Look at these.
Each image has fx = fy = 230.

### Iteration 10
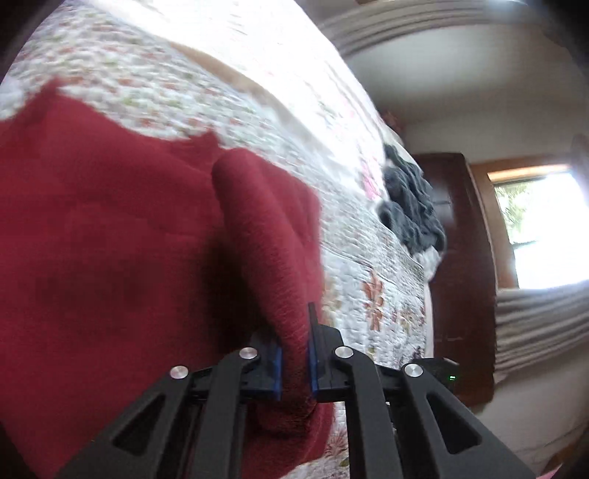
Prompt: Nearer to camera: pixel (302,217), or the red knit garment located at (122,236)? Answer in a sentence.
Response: Looking at pixel (302,217) and the red knit garment located at (122,236), the camera sits closer to the red knit garment located at (122,236).

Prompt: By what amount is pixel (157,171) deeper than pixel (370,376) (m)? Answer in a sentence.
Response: Seen from the camera, pixel (157,171) lies further off than pixel (370,376) by about 0.075 meters.

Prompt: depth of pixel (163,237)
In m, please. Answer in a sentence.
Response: Pixel (163,237) lies at roughly 0.131 meters from the camera.

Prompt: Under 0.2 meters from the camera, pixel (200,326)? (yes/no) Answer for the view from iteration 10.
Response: Yes.


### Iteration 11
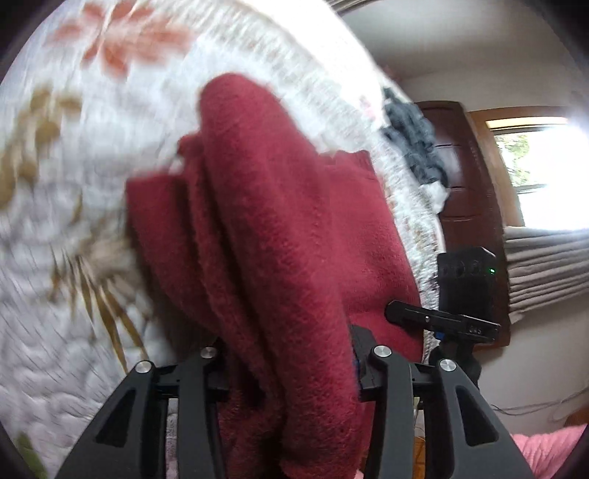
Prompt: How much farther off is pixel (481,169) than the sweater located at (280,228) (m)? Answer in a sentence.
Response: Taking the sweater located at (280,228) as the reference, pixel (481,169) is farther away by 0.986 meters.

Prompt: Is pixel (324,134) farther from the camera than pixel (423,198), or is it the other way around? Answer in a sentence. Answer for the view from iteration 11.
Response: Looking at pixel (324,134) and pixel (423,198), the one further back is pixel (423,198).

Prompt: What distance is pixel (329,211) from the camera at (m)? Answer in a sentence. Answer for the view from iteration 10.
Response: Pixel (329,211) appears at a camera distance of 0.434 meters.

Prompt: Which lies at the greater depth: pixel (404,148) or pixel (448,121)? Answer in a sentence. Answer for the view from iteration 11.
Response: Of pixel (404,148) and pixel (448,121), the more distant from the viewpoint is pixel (448,121).

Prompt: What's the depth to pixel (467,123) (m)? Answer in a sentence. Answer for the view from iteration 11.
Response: The depth of pixel (467,123) is 1.114 meters.

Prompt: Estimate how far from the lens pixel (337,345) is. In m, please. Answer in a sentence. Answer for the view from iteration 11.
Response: The range from the camera to pixel (337,345) is 0.063 meters.

